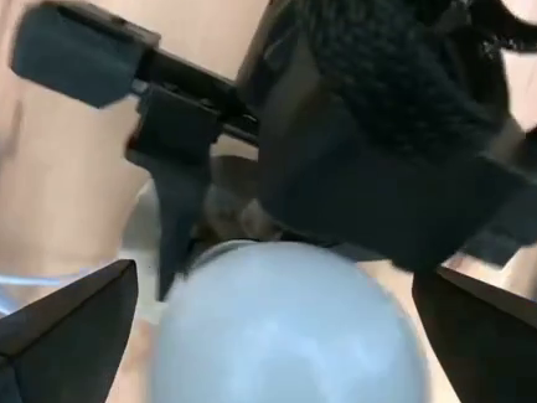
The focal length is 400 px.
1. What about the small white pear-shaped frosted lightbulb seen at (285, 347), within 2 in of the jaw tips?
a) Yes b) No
a
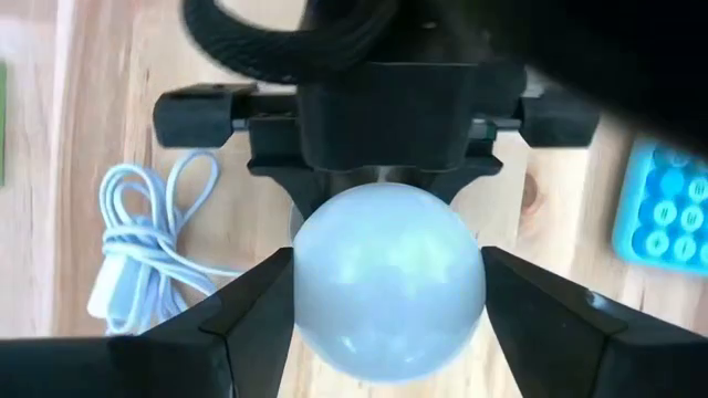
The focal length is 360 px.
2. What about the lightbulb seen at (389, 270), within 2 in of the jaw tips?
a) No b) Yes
b
